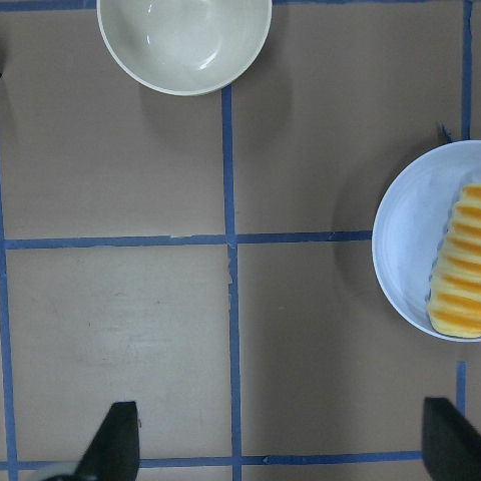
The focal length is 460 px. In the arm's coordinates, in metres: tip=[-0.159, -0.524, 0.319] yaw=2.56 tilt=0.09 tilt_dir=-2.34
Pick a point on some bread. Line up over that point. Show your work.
Bread: pixel (474, 261)
Going straight down, the gripper lands at: (251, 288)
Gap right in the picture ≈ 0.211 m
Gap up in the picture ≈ 0.027 m
Picture right, in the arm's axes = (cos(yaw), sin(yaw)) = (cos(2.56), sin(2.56)) = (-0.836, 0.549)
Picture up, in the arm's axes = (-sin(yaw), cos(yaw)) = (-0.549, -0.836)
Move = gap right × picture right + gap up × picture up = 0.211 × (-0.836, 0.549) + 0.027 × (-0.549, -0.836) = (-0.191, 0.093) m
Goal = tip + move = (-0.159, -0.524) + (-0.191, 0.093) = (-0.350, -0.431) m
Length of the move = √((-0.191)² + 0.093²) = 0.212 m
Already lined up (within 0.02 m)? 0.212 ≥ 0.02, so no
